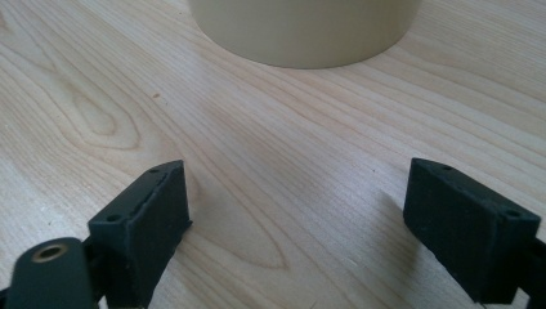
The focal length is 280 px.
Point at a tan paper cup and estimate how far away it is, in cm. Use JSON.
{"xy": [290, 34], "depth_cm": 12.2}
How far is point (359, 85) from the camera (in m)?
0.13
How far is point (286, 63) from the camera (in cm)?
13.5
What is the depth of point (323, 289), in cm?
9.0
